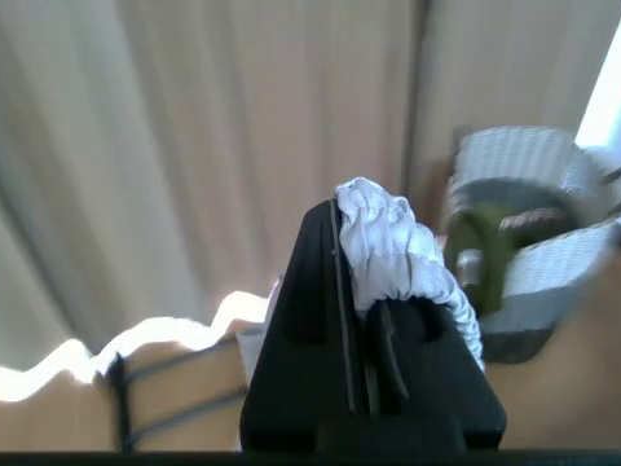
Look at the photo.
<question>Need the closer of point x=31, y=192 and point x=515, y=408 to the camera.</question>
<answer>Point x=31, y=192 is in front.</answer>
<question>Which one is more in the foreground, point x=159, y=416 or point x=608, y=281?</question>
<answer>The closer one is point x=159, y=416.</answer>
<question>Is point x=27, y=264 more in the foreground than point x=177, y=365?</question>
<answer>yep</answer>
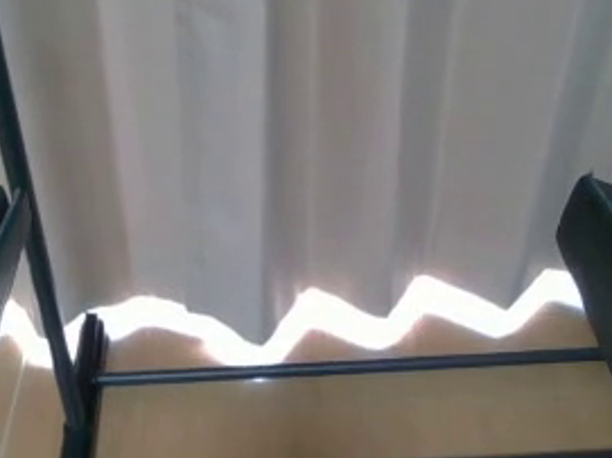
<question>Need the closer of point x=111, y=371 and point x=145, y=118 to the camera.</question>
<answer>Point x=145, y=118 is in front.</answer>
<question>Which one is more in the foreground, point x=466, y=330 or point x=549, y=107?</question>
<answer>The closer one is point x=549, y=107.</answer>
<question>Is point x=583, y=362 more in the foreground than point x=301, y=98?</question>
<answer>nope</answer>
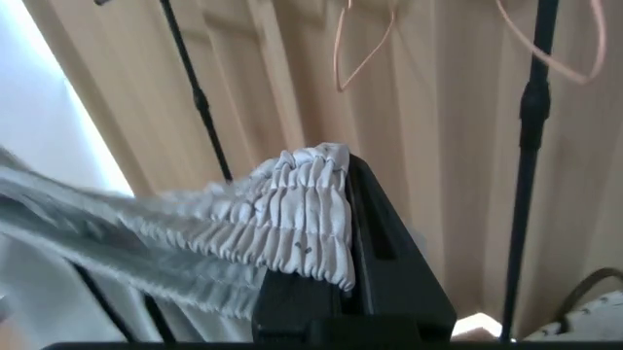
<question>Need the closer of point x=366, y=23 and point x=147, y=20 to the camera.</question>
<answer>Point x=366, y=23 is in front.</answer>
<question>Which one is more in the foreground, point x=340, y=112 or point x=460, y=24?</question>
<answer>The closer one is point x=460, y=24.</answer>
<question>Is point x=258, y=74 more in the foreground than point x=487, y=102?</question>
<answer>nope</answer>
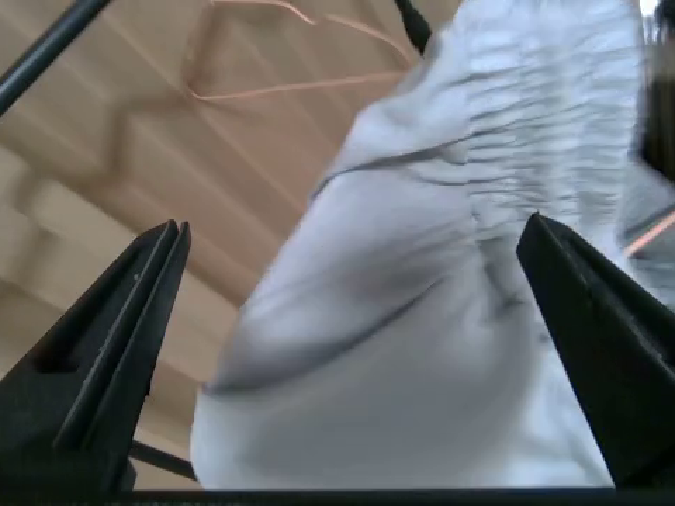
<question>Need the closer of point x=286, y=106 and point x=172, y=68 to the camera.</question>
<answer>Point x=172, y=68 is in front.</answer>
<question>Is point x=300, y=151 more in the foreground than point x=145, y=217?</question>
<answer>nope</answer>
